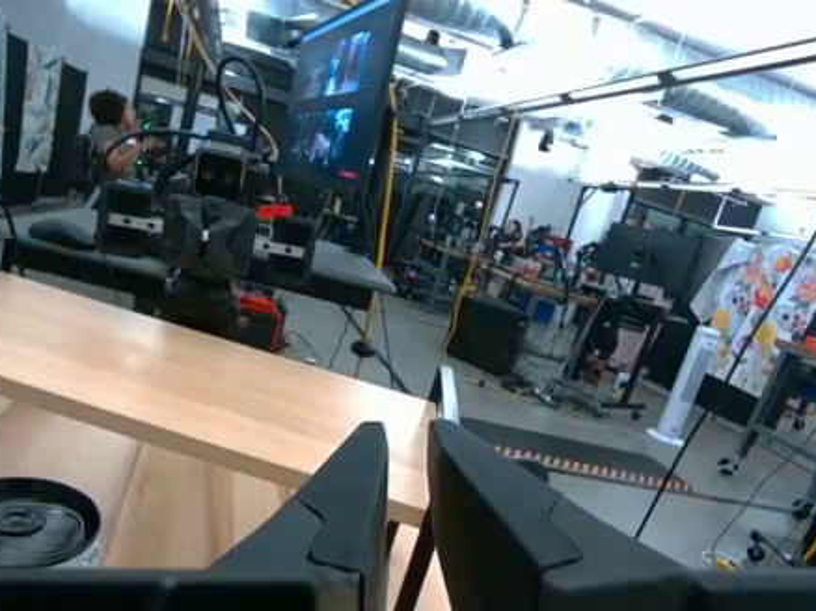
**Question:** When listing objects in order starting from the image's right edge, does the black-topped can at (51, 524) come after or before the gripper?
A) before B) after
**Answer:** B) after

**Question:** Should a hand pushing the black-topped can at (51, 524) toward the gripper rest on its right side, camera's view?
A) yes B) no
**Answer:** B) no

